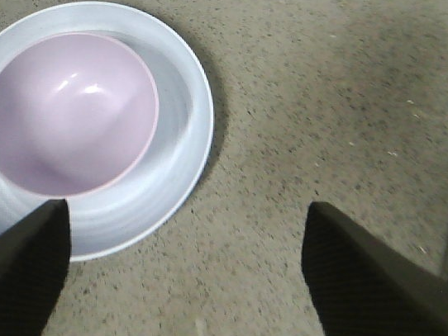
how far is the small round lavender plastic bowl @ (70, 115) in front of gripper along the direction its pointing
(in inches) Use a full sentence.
Along where the gripper points, the separation between its tips and the small round lavender plastic bowl @ (70, 115) is 8.9 inches.
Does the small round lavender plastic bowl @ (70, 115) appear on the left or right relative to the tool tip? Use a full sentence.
With respect to the fingers, the small round lavender plastic bowl @ (70, 115) is located on the left.
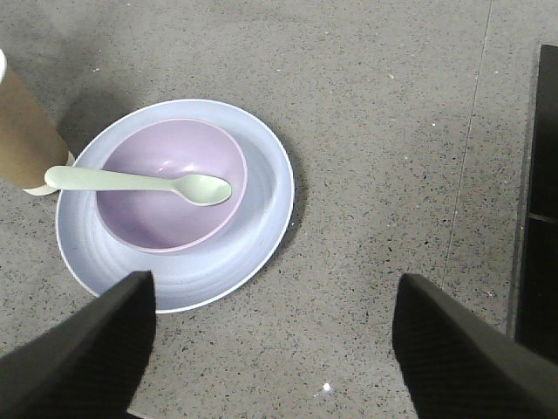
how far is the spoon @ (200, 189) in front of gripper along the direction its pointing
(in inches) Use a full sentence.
Along where the gripper points, the separation between its tips and the spoon @ (200, 189) is 11.1 inches.
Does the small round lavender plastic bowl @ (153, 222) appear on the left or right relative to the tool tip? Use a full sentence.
With respect to the fingers, the small round lavender plastic bowl @ (153, 222) is located on the left.
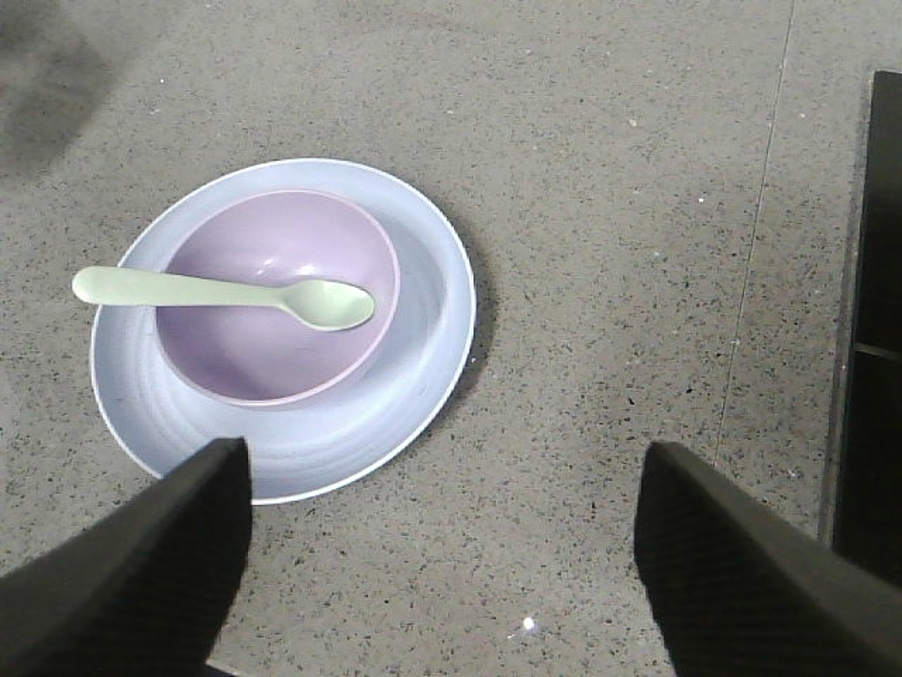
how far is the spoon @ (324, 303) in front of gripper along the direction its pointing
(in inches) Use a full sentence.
Along where the gripper points, the separation between its tips and the spoon @ (324, 303) is 11.1 inches.
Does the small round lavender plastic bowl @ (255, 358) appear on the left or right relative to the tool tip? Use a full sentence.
With respect to the fingers, the small round lavender plastic bowl @ (255, 358) is located on the left.
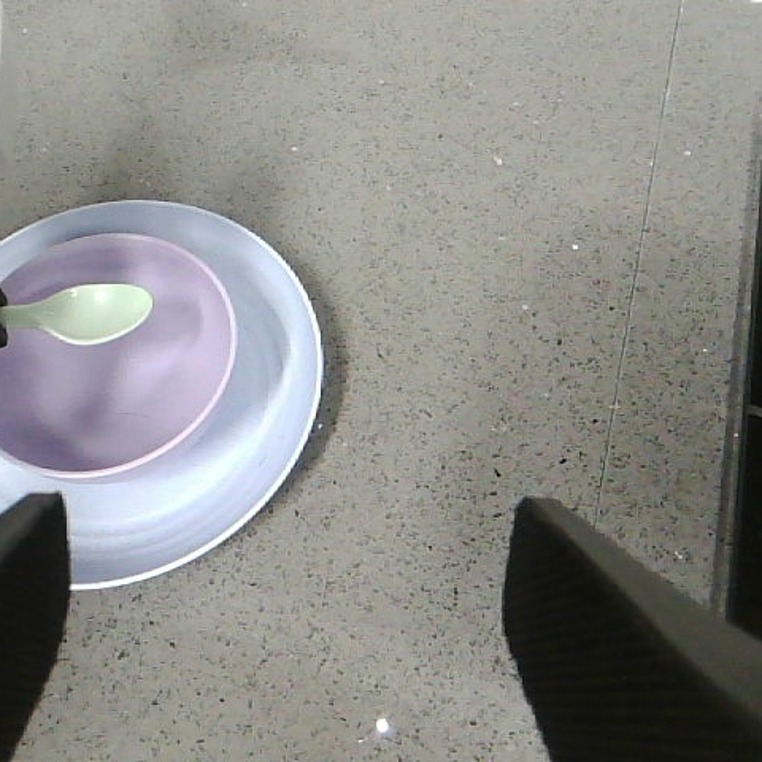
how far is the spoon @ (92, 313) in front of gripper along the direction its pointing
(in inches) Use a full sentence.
Along where the gripper points, the separation between its tips and the spoon @ (92, 313) is 10.9 inches.
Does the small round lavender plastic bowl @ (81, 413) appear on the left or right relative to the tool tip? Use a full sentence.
With respect to the fingers, the small round lavender plastic bowl @ (81, 413) is located on the left.
